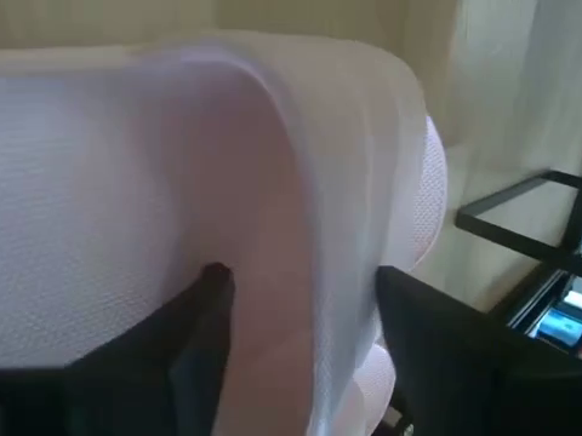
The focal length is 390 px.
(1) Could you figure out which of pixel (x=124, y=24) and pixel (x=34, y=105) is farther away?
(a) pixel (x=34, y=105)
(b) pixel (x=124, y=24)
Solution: b
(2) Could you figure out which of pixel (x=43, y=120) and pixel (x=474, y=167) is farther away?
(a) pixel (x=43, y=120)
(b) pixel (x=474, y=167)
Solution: b
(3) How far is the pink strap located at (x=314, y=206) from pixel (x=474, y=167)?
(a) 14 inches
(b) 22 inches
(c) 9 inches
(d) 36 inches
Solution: c
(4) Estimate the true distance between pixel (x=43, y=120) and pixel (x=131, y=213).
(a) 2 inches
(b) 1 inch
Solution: b
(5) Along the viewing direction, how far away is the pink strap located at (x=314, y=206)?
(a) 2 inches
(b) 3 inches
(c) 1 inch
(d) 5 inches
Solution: b
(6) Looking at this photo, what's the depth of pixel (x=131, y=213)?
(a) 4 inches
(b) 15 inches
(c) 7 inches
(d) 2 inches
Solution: a
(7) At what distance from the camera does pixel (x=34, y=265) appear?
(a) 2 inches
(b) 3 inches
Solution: b
